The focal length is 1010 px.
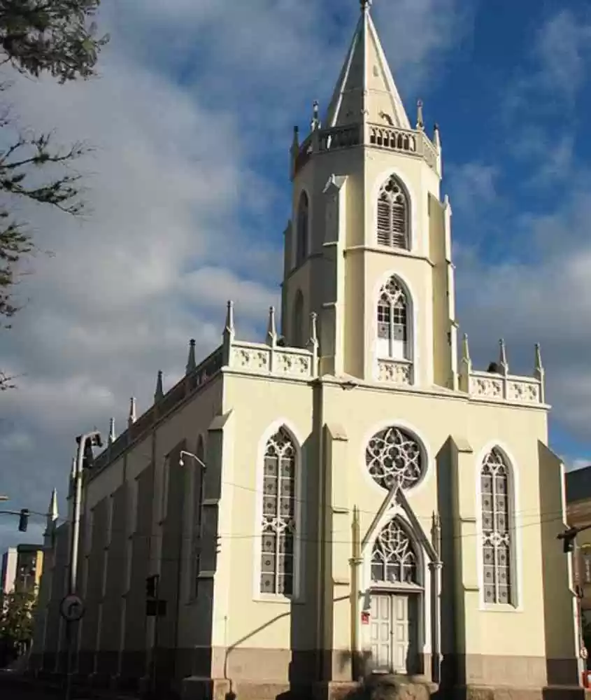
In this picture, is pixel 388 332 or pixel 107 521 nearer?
pixel 388 332

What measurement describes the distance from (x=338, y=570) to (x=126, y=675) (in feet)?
40.0

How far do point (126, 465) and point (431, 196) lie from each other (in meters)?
19.1

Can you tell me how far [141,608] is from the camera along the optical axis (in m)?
40.2

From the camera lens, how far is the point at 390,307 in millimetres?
37531

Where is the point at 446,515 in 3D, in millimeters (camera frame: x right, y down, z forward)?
(5290, 5792, 35406)

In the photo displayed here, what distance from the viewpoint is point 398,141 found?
39375mm

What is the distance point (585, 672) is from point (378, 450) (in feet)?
38.1

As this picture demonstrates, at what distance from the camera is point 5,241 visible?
14.2 meters

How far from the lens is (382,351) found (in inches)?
1451

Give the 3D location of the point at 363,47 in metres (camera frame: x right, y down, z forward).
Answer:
(2.83, -12.59, 42.19)

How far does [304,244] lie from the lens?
4000cm

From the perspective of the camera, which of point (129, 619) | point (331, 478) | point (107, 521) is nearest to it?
point (331, 478)

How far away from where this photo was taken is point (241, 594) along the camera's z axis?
3222 centimetres

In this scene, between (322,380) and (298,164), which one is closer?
(322,380)

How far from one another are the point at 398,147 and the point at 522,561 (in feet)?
53.3

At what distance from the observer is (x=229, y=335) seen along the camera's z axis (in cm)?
3397

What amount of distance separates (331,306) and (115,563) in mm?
16119

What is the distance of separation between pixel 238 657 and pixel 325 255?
1461 cm

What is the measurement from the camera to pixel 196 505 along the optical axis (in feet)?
119

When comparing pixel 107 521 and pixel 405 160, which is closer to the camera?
pixel 405 160

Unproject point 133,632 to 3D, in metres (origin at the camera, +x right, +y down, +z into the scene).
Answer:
(-6.42, 11.16, 40.00)

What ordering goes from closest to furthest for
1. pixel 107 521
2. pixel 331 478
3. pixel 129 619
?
pixel 331 478 < pixel 129 619 < pixel 107 521
